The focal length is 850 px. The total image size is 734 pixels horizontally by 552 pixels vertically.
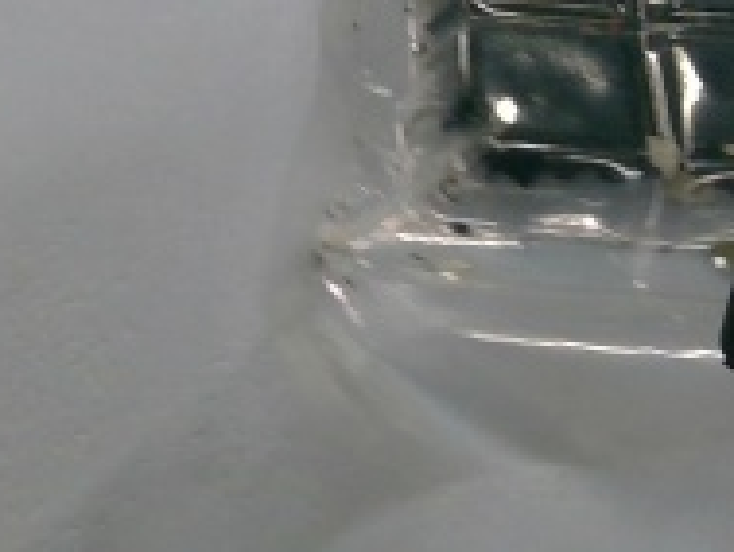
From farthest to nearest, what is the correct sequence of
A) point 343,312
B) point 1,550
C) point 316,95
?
1. point 316,95
2. point 343,312
3. point 1,550

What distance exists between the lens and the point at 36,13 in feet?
0.591

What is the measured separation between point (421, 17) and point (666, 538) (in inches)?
3.96

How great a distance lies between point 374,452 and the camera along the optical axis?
137 mm

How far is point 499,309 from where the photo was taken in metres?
0.151

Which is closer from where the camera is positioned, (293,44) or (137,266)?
(137,266)

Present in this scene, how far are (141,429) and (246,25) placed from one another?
9.2cm

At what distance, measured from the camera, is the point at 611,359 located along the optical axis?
0.482 ft

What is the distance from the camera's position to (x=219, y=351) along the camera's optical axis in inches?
5.66

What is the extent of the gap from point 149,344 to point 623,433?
0.259 feet

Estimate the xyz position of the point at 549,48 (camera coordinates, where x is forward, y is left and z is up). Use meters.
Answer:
(0.157, -0.033, 0.042)

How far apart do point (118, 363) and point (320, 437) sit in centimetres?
3.7

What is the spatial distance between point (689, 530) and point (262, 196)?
90 millimetres

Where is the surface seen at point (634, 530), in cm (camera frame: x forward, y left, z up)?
(13.4, -4.0, -3.8)

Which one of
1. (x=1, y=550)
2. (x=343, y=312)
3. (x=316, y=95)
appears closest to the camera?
(x=1, y=550)

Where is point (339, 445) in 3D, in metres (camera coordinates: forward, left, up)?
(0.138, 0.005, -0.027)

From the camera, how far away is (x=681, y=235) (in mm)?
156

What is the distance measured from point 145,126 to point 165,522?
0.078 metres

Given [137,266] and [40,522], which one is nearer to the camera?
[40,522]

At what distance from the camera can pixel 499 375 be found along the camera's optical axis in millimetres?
145

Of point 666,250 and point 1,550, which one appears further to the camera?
point 666,250

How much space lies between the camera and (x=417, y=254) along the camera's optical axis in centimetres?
15.5

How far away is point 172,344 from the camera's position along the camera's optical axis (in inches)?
5.67
